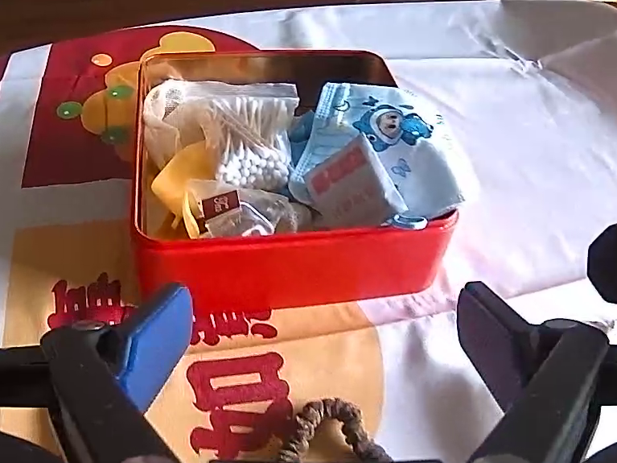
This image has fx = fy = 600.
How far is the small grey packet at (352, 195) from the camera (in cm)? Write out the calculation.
Physical size ≈ 4.5 cm
Edges: (328, 157), (370, 225)
Size in pixels = √((370 - 328)² + (225 - 157)²) = 80 px
Distance = focal length × physical size / size in pixels = 600 × 4.5 / 80 = 33.8 cm
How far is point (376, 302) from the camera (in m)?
0.346
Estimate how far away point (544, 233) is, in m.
0.407
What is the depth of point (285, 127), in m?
0.375
